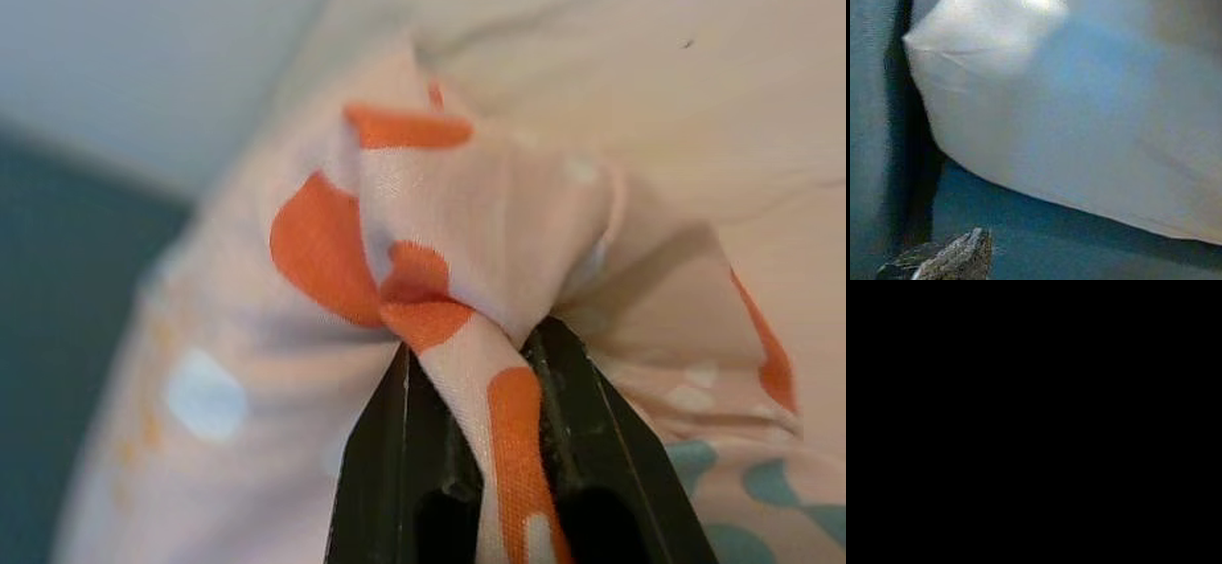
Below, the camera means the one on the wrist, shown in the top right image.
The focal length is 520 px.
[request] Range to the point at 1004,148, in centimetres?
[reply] 33.3 cm.
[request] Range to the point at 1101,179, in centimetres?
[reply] 32.8 cm.
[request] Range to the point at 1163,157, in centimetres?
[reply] 29.9 cm.
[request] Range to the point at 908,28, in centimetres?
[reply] 31.5 cm.
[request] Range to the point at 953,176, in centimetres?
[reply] 39.5 cm.
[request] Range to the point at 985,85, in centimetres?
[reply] 29.5 cm.
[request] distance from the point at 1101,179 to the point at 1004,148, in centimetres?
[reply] 6.3 cm.
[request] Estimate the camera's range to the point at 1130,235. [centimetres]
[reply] 40.5 cm.
